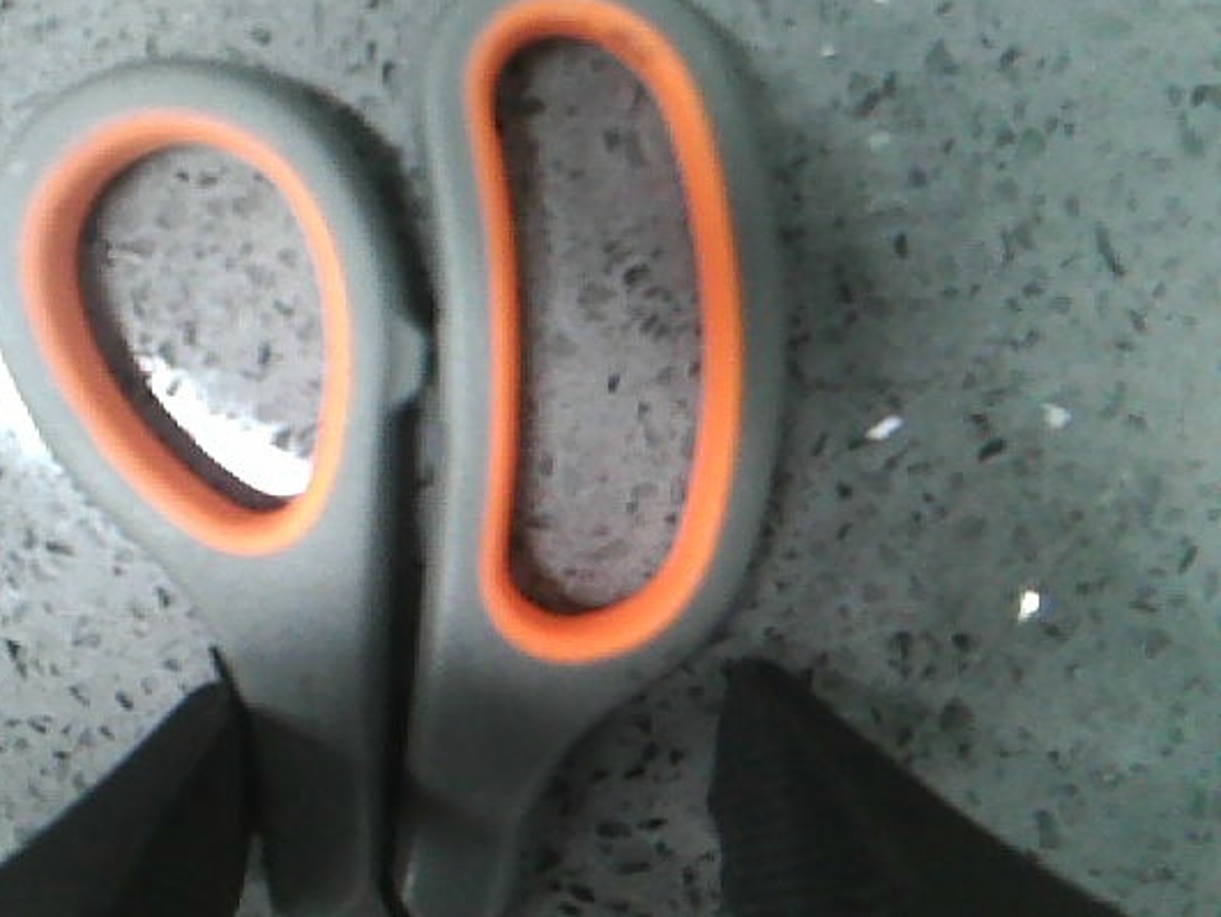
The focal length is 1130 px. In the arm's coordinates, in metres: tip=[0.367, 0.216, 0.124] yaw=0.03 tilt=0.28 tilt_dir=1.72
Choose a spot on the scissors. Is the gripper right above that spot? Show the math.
Scissors: at (395, 832)
Going straight down, the gripper lands at: (499, 757)
Error right in the picture: about -0.010 m
Error up in the picture: about -0.009 m
Picture right, in the arm's axes = (cos(yaw), sin(yaw)) = (cos(0.03), sin(0.03)) = (1.000, 0.030)
Picture up, in the arm's axes = (-sin(yaw), cos(yaw)) = (-0.030, 1.000)
Move = error right * picture right + error up * picture up = -0.010 * (1.000, 0.030) + (-0.009) * (-0.030, 1.000) = (-0.010, -0.009) m
New position = tip + move = (0.367, 0.216) + (-0.010, -0.009) = (0.357, 0.207) m
Length of the move = sqrt((-0.010)^2 + (-0.009)^2) = 0.013 m
Lined up (within 0.02 m)? 0.013 < 0.02, so yes
